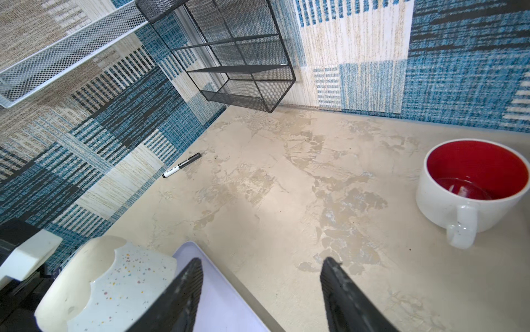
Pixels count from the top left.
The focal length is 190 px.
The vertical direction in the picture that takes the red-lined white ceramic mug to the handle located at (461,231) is down.
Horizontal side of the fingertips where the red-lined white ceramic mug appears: right
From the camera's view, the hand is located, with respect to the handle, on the left.
